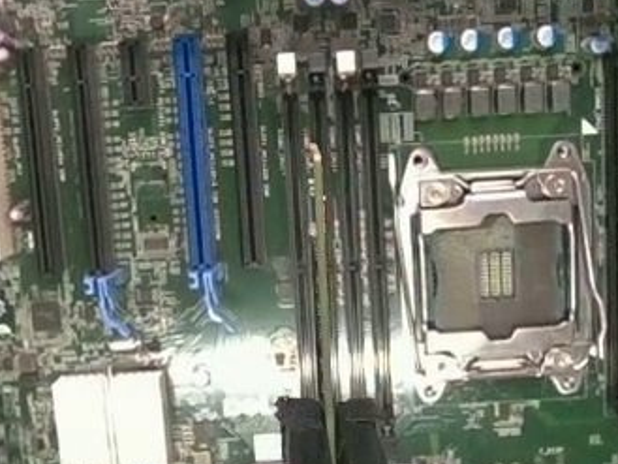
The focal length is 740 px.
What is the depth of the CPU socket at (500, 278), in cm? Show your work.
Physical span ≈ 8.3 cm
Endpoints: (494, 172), (507, 376)
Span in the image = √((507 − 494)² + (376 − 172)²) = 204 px
Distance from the camera = focal length × physical span / span in the image = 740 × 8.3 / 204 = 30.1 cm
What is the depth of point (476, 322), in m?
0.30
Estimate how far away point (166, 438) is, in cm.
29.8
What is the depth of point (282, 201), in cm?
29.5
